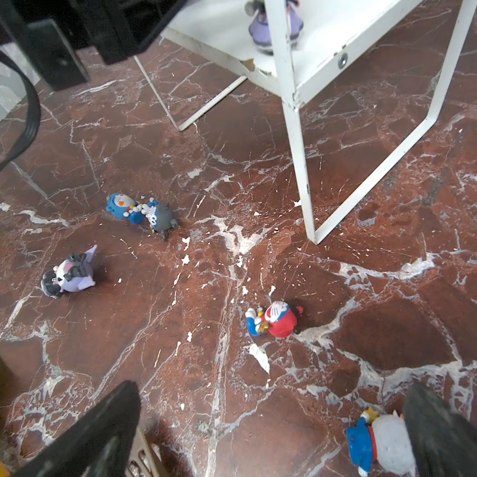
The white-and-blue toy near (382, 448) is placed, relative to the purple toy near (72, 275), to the right in this shot.
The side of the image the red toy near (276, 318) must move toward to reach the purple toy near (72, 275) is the left.
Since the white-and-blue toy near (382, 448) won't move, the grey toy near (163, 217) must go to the right in the image to meet it.
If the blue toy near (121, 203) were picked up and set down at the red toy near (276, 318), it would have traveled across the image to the right.
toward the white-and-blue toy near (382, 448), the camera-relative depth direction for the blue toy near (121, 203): closer
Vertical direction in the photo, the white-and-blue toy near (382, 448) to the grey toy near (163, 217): up.
